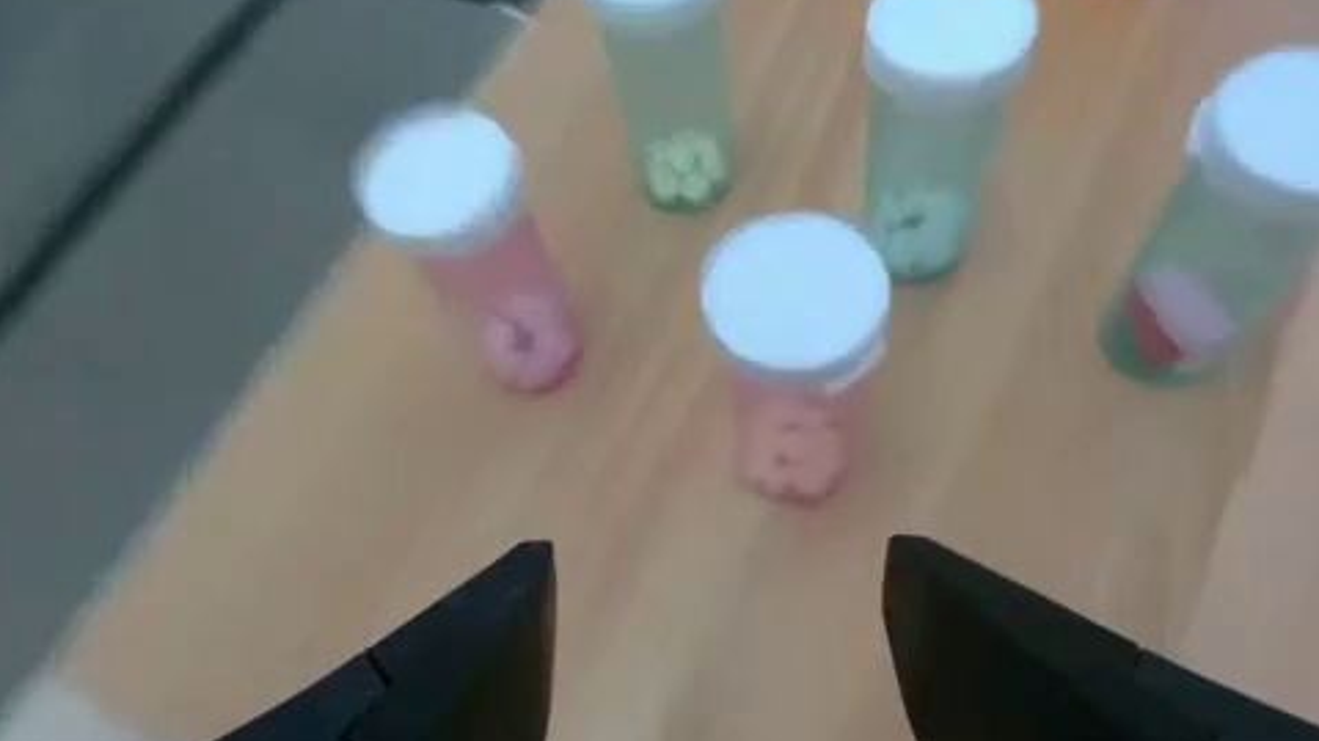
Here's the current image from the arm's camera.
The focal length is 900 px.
the pink medicine bottle at pixel (797, 279) real width: 2 cm
